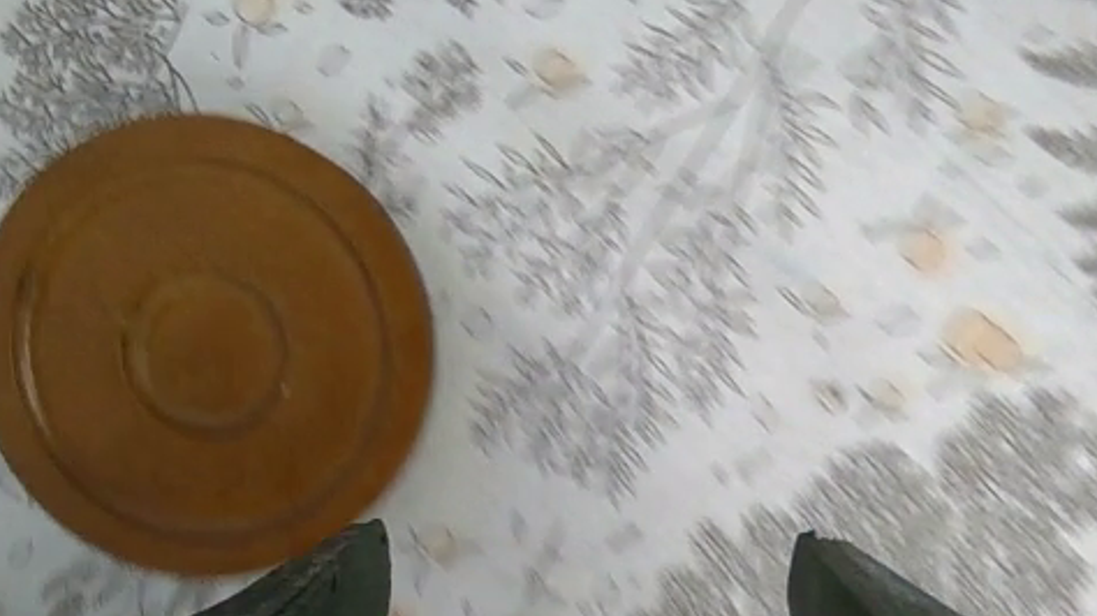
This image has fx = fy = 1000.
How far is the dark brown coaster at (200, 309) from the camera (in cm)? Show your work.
Actual size ~ 10.8 cm
Edges: (14, 467), (388, 218)
Size in the image = sqrt((388 - 14)**2 + (467 - 218)**2) = 449 px
Depth = focal length * actual size / size in the image = 1000 * 10.8 / 449 = 24.1 cm
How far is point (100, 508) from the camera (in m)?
0.239
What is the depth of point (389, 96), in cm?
23.4
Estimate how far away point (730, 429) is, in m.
0.243
